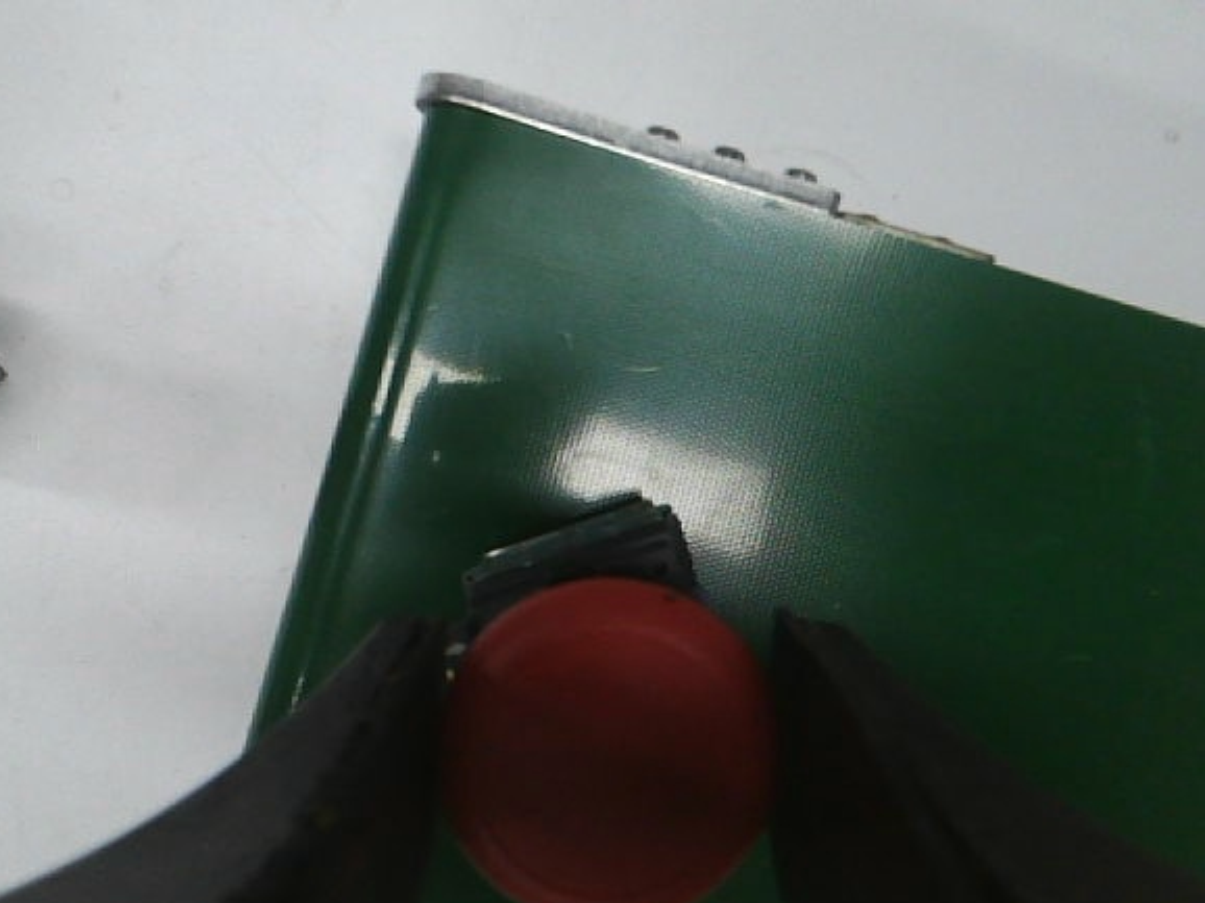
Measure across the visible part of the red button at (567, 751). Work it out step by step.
Real size ≈ 3.7 cm
Edge pixels: (447, 751), (772, 751)
Apparent size = 772 - 447 = 325 px
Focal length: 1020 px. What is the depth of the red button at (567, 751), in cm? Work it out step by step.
Distance = focal length * real size / apparent size = 1020 * 3.7 / 325 = 11.6 cm
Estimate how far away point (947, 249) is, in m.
0.195
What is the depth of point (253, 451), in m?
0.255
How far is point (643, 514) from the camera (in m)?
0.168
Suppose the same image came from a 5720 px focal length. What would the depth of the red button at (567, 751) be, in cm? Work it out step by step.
Distance = focal length * real size / apparent size = 5720 * 3.7 / 325 = 65.1 cm
